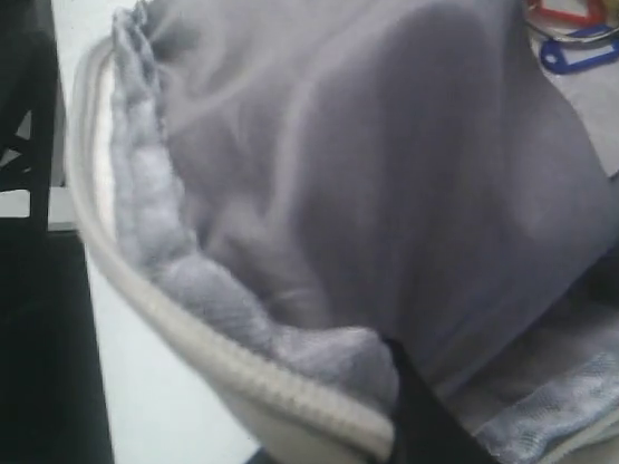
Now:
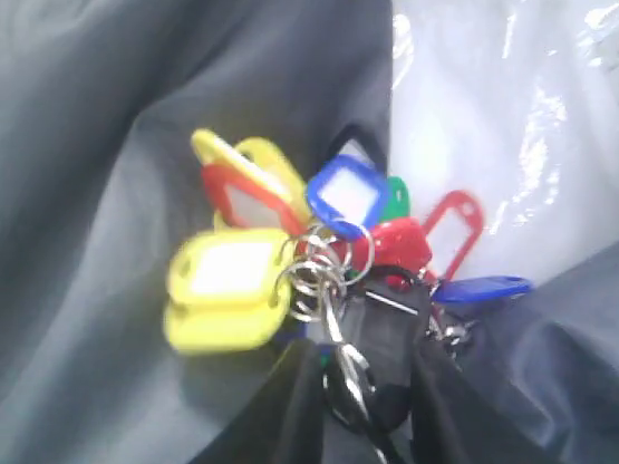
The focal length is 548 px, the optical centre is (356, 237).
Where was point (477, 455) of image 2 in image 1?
on the gripper
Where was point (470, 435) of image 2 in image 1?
on the gripper
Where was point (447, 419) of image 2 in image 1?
on the gripper
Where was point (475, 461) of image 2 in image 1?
on the gripper
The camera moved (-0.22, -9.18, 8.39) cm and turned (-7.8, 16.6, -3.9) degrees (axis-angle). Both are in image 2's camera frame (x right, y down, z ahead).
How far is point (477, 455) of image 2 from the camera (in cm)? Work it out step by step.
In image 1: it moves with the camera, so can't triangulate
Depth ≈ 6.7 cm
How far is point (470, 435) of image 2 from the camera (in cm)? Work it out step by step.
In image 1: it moves with the camera, so can't triangulate
Depth ≈ 7.2 cm
